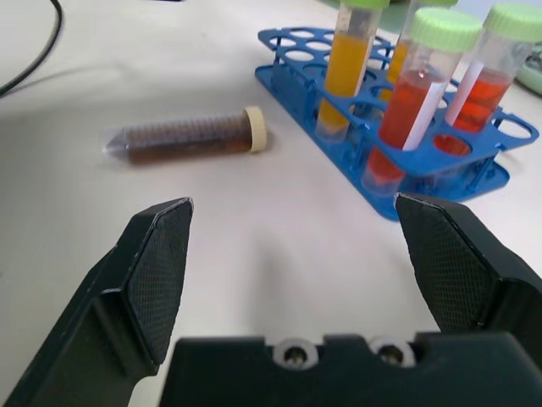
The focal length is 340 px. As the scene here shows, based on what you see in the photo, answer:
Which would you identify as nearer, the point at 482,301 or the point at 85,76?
the point at 482,301

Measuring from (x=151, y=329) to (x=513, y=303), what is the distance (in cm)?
7.0

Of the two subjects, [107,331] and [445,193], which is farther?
[445,193]

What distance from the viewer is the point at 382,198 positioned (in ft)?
0.751

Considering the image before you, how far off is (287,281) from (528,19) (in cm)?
19.1

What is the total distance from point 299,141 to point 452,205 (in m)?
0.206

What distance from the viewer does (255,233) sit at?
0.666 ft

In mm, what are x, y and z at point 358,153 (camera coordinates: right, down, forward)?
(64, -35, 234)

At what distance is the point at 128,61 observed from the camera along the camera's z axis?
350 millimetres

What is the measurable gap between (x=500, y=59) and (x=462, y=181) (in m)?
0.085

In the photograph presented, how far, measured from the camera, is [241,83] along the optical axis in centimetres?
34.2

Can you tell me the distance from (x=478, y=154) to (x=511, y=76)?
0.050 metres

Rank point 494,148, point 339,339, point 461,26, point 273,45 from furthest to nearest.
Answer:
1. point 273,45
2. point 494,148
3. point 461,26
4. point 339,339

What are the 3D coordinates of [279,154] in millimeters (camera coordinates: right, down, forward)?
(10, -38, 264)

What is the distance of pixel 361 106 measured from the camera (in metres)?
0.251

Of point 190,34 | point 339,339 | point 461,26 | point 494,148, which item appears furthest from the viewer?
point 190,34

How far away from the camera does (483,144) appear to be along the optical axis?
0.731ft

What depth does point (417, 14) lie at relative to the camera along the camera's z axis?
16.7 centimetres

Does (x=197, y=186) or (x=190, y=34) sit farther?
(x=190, y=34)

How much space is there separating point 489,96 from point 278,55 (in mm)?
172

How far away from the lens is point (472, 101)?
21.8 centimetres

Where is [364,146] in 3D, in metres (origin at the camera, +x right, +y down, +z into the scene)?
(0.068, -0.039, 0.231)

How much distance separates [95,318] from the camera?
0.058 m
